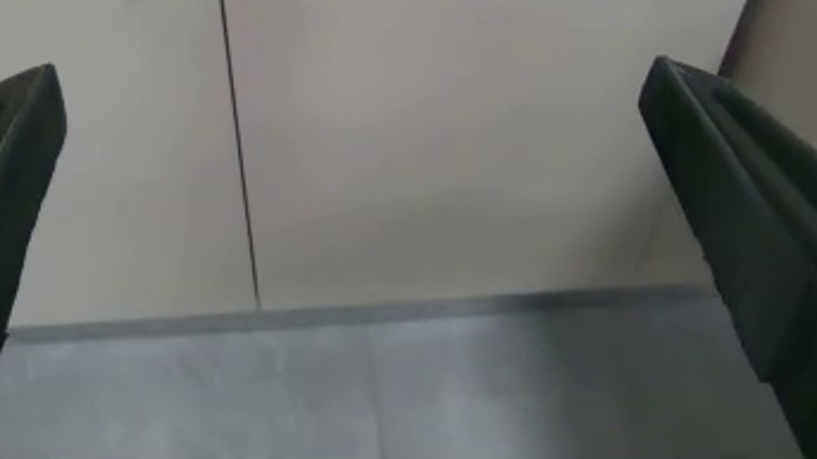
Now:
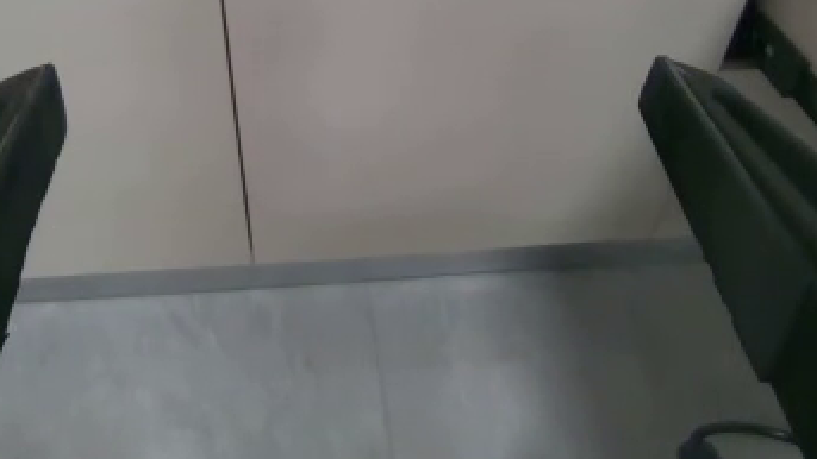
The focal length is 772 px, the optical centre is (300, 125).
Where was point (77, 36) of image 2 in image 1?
[99, 119]
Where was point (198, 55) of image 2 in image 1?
[210, 134]
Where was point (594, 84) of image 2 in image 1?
[575, 154]
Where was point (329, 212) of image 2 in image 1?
[330, 266]
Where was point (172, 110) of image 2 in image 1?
[185, 180]
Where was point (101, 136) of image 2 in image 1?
[119, 203]
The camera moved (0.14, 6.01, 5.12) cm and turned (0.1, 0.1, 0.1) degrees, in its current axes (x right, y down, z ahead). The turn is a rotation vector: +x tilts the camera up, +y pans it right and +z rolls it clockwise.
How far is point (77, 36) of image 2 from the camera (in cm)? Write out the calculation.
Same point in image 1: (99, 119)
Lens distortion: small
Corrected for the turn = (99, 119) rotated by (-0.1, -0.1, -0.1) degrees = (98, 121)
Disparity in y = 121 − 36 = 85 px
Pixels from centre = 121 − 125 = -4 px
Depth = (focal length × move down − pixels from centre × move ahead) / disparity = (772 × 6.01 − (-4) × 5.12) / 85 = (4639.72 − (-20.48)) / 85 = 4660.2 / 85 = 54.8 cm
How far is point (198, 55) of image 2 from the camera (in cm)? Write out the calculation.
Same point in image 1: (210, 134)
Lens distortion: small
Corrected for the turn = (210, 134) rotated by (-0.1, -0.1, -0.1) degrees = (209, 136)
Disparity in y = 136 − 55 = 81 px
Pixels from centre = 136 − 125 = 11 px
Depth = (focal length × move down − pixels from centre × move ahead) / disparity = (772 × 6.01 − 11 × 5.12) / 81 = (4639.72 − 56.32) / 81 = 4583.4 / 81 = 56.6 cm
